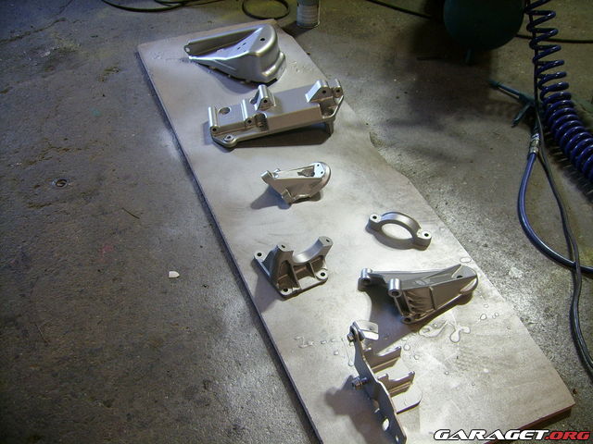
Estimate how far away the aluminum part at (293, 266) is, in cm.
109.5
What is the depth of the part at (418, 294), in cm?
104.7
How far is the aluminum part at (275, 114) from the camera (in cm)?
137.5
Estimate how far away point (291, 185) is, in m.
1.205
